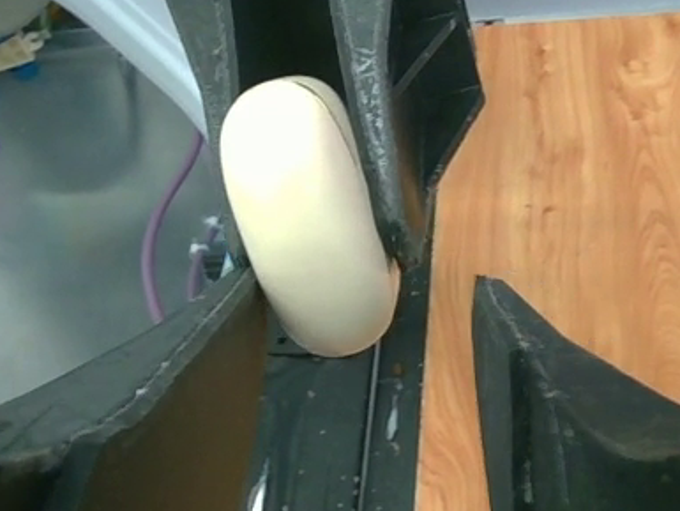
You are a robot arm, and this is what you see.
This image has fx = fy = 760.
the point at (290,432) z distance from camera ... 21 in
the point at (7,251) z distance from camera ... 27 in
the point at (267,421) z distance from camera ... 21 in
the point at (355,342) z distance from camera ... 5 in
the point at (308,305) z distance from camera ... 5 in
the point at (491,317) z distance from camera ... 5 in
